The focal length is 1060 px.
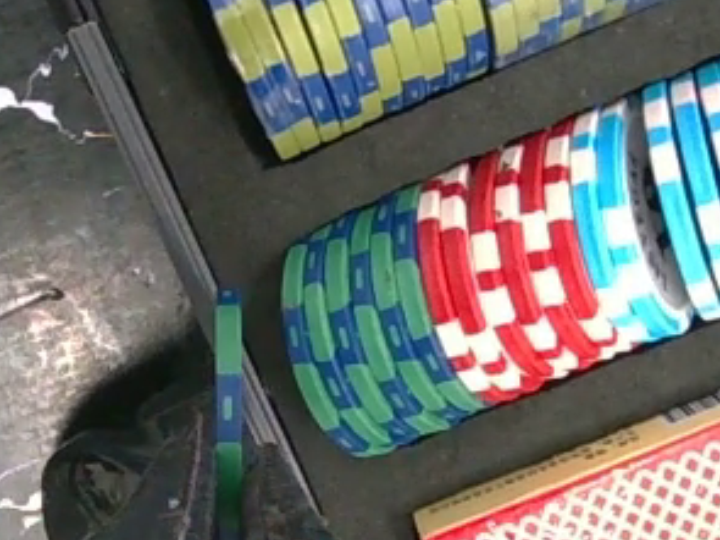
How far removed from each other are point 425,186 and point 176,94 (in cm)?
4.1

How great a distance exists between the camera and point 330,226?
0.552ft

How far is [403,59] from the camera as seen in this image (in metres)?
0.151

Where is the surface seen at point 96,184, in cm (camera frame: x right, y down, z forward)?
(-5.4, -1.7, 21.3)

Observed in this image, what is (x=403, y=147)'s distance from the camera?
0.550 ft

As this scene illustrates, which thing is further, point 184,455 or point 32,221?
point 32,221

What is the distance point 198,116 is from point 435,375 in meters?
0.054

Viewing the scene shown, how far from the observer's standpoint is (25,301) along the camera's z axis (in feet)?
0.713

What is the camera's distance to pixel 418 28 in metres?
0.148

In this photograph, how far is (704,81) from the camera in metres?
0.167

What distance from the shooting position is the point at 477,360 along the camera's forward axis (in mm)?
163

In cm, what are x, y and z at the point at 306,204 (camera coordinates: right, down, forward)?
(-0.9, -1.0, 16.8)

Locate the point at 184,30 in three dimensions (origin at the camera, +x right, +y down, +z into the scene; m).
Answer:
(-0.027, -0.036, 0.160)

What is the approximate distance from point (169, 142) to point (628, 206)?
0.070m

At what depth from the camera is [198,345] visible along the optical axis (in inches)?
8.82

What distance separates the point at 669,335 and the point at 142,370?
4.27 inches

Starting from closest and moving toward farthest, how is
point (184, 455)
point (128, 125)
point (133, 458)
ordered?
point (184, 455) < point (128, 125) < point (133, 458)

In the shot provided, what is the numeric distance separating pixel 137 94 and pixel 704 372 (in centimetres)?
10.3

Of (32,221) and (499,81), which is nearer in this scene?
(499,81)

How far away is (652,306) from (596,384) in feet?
0.063

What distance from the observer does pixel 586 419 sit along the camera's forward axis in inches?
7.12

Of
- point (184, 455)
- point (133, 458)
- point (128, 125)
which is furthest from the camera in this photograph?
point (133, 458)

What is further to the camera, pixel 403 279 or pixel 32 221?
pixel 32 221
